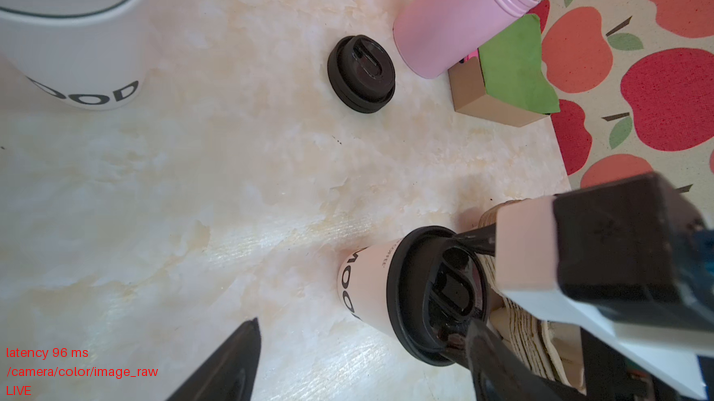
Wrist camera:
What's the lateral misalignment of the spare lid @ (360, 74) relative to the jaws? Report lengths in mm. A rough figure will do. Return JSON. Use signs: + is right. {"right_mm": -3}
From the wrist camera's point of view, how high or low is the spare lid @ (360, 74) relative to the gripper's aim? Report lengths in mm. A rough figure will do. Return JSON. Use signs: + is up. {"up_mm": 48}
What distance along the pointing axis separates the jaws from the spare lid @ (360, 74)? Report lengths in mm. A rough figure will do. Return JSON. {"estimate_mm": 262}
